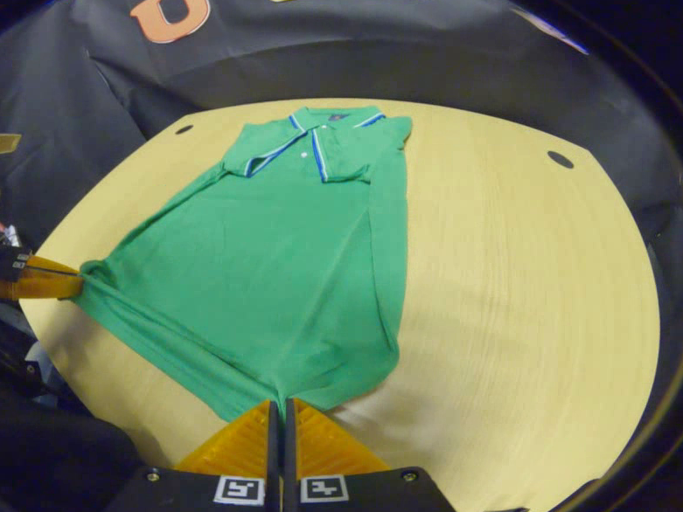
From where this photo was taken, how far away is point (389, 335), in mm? Roughly 195 millimetres.
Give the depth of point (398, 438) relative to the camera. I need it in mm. Roughly 146 millimetres.
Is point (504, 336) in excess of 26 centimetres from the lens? No.
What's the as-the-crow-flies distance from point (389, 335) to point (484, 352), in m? Roughly 0.079 metres.
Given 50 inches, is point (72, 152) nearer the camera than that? Yes.
